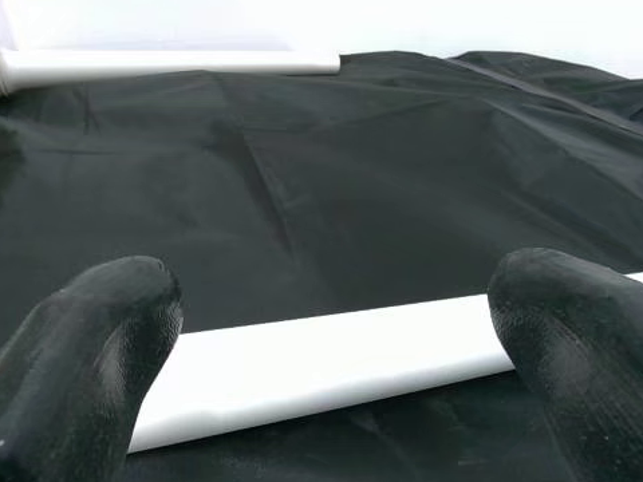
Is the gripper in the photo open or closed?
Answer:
It is open
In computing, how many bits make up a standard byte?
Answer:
Eight bits
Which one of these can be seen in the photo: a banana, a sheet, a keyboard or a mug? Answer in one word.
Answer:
Sheet
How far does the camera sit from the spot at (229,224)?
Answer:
It's about 11.6 inches away.
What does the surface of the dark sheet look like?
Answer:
It is smooth and slightly shiny, with creases and wrinkles running across it.
